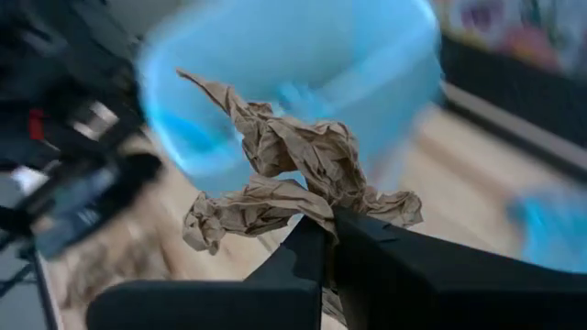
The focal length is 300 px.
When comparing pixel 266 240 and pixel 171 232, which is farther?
pixel 171 232

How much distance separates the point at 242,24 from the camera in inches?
12.20

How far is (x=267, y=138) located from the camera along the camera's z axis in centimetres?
11.1

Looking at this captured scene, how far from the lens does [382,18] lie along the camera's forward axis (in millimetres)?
273

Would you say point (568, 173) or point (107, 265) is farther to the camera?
point (107, 265)

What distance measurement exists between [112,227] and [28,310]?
20.1 cm

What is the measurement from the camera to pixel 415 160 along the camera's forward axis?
45.9 cm

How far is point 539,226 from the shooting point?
361 mm

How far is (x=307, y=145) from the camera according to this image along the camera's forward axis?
0.349 ft

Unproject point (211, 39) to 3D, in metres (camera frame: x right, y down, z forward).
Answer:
(-0.086, -0.132, 0.306)

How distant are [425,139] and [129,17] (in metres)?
2.997

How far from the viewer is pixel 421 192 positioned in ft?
1.426

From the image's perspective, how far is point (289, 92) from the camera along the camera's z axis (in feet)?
1.186

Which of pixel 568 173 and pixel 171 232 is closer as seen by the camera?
pixel 568 173

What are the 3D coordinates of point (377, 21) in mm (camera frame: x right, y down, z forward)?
(79, -140, 282)

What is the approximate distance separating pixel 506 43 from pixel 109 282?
151.9 cm

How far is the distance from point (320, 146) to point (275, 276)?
5.6 centimetres
